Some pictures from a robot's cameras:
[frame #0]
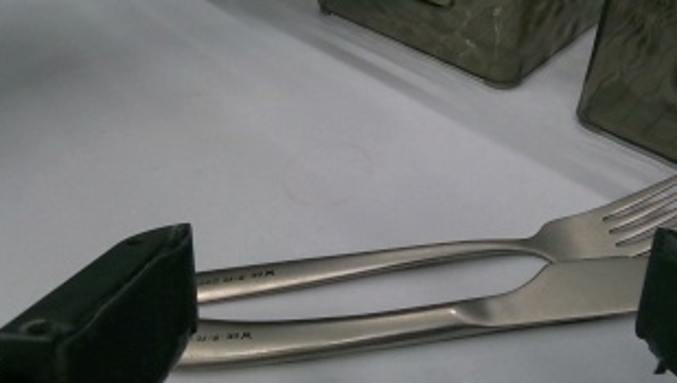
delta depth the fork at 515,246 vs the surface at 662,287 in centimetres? 9.1cm
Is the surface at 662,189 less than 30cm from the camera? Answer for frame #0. Yep
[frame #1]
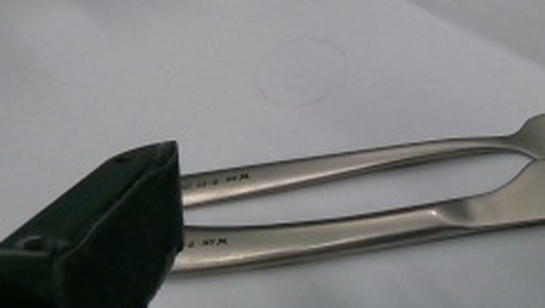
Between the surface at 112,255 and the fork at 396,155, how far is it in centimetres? 11.4cm
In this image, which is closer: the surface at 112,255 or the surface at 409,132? The surface at 112,255
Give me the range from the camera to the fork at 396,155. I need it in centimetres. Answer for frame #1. 16.3cm
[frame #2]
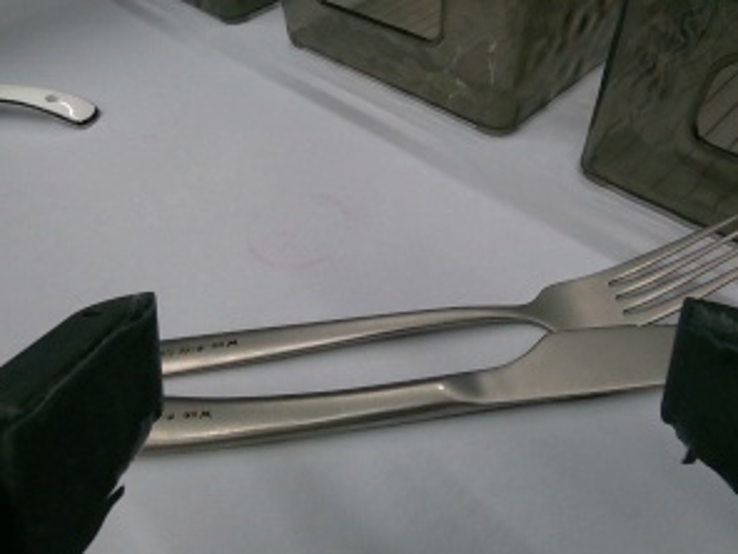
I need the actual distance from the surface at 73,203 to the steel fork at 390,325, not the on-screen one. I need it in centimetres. 15.0cm
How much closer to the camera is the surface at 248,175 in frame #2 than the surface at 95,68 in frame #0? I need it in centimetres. 7.3cm
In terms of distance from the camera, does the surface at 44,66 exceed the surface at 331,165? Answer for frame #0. Yep
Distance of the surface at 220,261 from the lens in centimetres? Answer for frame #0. 18.4cm
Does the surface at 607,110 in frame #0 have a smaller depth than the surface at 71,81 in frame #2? Yep
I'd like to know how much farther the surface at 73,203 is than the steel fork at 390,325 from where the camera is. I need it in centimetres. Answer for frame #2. 5.4cm
